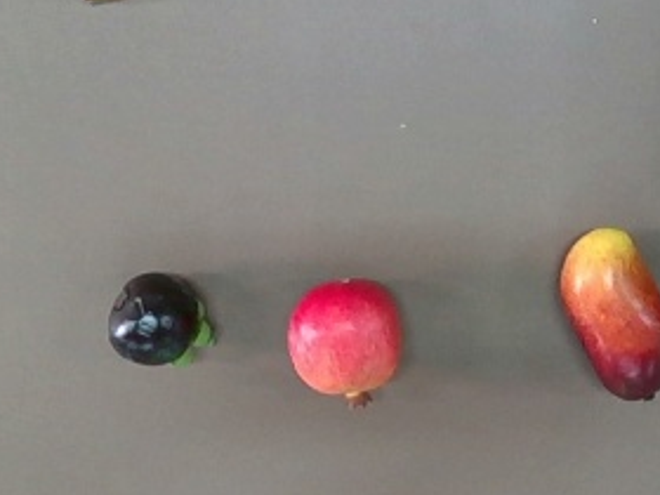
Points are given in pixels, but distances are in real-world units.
Input: Distance from pixel (41, 298) to pixel (618, 81)?
Output: Around 0.435 m.
Input: Tell me the distance between the camera and pixel (90, 50).
Output: Around 0.632 m.
Input: Where along the depth axis is pixel (64, 163), counting from the camera?
Output: Around 0.654 m.
Input: Need depth of pixel (618, 81) from the camera.
Output: Around 0.596 m.
Input: Camera distance of pixel (463, 430)?
Output: Around 0.670 m.
Input: What distance is pixel (357, 194) from the camera at?
Output: Around 0.636 m.
